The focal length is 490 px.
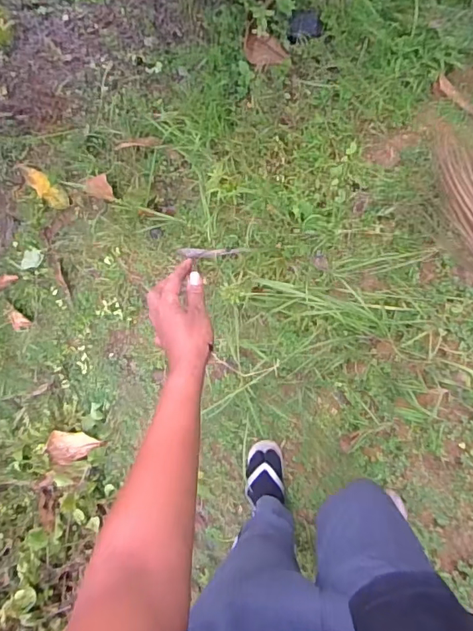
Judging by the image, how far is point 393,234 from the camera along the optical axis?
119.7cm

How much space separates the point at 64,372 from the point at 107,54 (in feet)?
3.641

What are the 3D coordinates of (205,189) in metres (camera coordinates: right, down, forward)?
(-0.091, -0.365, 1.435)

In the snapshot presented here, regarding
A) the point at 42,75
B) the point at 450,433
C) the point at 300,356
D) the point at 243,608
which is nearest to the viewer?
the point at 243,608

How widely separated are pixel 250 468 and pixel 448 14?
4.037ft

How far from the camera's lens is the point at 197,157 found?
148.6 cm

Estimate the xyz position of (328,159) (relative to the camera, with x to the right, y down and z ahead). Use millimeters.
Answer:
(243, -410, 1297)

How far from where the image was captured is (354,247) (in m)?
1.269

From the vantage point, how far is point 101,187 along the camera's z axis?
1.469 metres

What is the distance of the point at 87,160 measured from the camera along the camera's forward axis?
1.557 m

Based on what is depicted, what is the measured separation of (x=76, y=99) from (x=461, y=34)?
120.7 cm

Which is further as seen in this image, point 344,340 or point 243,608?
point 344,340

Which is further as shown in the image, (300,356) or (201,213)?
(201,213)

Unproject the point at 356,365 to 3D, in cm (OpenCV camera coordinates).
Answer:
(29.2, 12.2, 120.6)

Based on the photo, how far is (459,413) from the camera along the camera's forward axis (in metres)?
1.111

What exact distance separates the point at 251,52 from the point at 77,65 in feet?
2.338

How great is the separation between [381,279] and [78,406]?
96.4cm

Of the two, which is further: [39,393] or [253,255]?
[39,393]

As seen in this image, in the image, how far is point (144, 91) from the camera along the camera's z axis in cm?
160.7

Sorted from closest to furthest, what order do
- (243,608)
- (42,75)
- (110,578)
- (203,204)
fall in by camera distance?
(110,578) < (243,608) < (203,204) < (42,75)

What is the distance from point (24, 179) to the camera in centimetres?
162.6

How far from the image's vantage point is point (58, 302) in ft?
5.129

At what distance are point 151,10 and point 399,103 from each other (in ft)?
3.146
